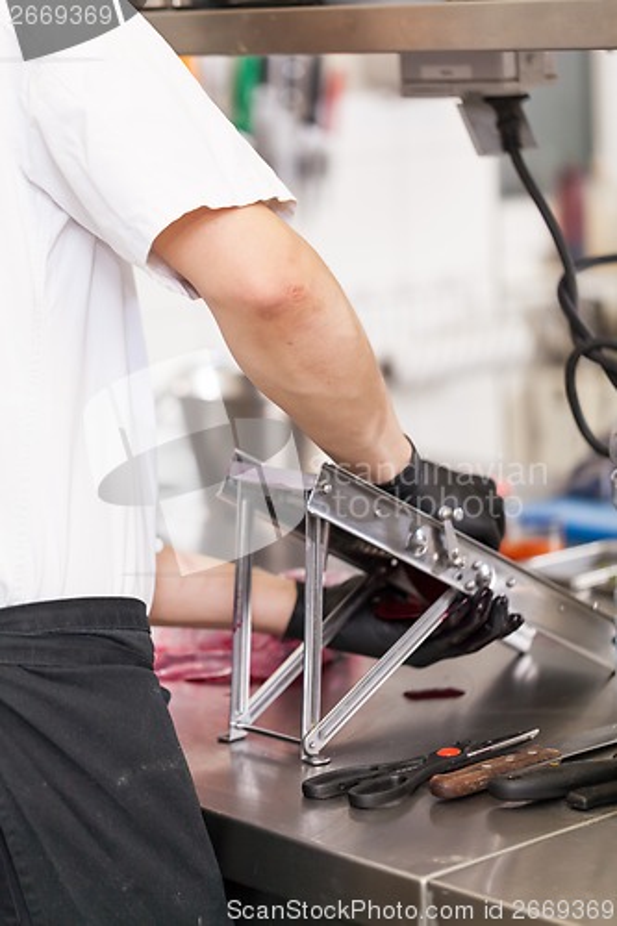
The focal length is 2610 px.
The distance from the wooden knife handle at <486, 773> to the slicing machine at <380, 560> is 0.32 m.
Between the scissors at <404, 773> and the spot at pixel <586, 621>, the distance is 0.38 m.
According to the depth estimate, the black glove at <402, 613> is 2.45 m from the camera.
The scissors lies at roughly 2.22 m from the camera.
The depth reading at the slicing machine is 2.46 m.
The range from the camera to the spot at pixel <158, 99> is 2.06 m.
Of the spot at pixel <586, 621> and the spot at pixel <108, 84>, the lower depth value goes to the spot at pixel <108, 84>.
